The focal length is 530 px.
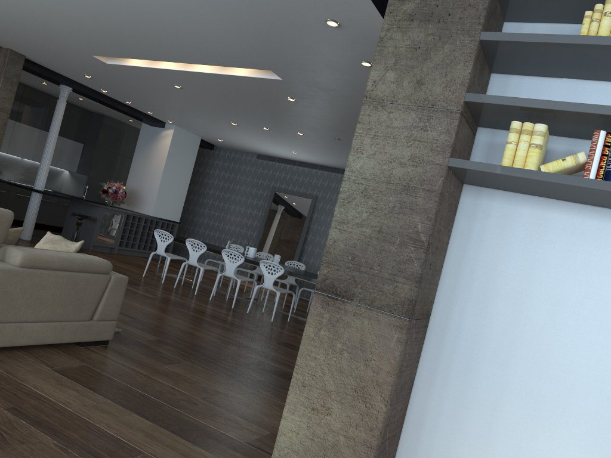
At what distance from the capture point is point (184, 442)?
2.91 metres

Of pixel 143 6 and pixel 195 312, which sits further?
pixel 195 312

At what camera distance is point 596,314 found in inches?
97.2

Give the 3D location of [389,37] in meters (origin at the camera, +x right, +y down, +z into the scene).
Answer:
(0.43, -0.97, 2.69)

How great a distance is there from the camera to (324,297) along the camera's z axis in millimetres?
2658

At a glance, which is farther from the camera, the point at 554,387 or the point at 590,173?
the point at 554,387

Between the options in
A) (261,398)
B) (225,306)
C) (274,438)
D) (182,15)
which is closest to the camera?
(274,438)

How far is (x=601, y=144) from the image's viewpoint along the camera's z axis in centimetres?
224

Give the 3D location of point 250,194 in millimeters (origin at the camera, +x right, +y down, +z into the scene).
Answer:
(-1310, -823, 12695)

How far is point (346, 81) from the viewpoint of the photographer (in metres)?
5.66

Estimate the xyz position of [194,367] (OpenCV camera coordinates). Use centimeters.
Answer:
(-92, 114, 437)

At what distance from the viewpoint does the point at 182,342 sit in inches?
201

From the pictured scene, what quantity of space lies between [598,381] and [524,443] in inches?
17.8

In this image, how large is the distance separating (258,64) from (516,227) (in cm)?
395

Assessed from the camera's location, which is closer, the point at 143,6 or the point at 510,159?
the point at 510,159

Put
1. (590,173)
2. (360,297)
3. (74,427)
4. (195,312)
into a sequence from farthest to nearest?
(195,312)
(74,427)
(360,297)
(590,173)

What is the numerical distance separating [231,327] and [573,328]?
4.52 m

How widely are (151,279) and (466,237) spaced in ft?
22.3

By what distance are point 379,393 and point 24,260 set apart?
2524 millimetres

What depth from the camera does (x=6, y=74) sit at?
827 centimetres

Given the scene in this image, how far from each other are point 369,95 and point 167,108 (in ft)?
25.7

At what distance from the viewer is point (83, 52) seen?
7.28 metres

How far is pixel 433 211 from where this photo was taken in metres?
2.47
